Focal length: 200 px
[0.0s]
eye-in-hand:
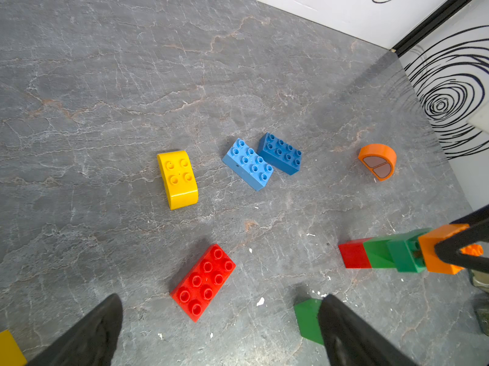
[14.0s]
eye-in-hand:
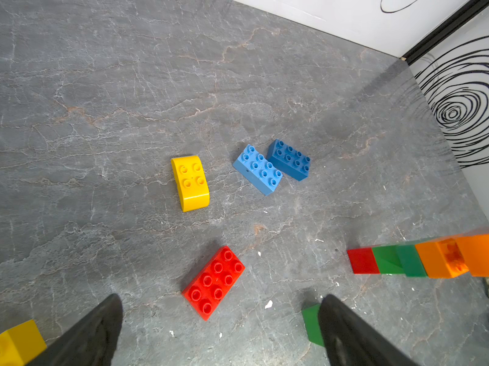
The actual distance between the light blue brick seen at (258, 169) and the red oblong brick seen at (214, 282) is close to 14.2 cm.
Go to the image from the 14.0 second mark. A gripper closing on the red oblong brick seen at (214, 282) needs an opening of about 3.4 cm.
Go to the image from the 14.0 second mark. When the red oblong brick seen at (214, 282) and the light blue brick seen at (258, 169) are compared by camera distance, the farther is the light blue brick.
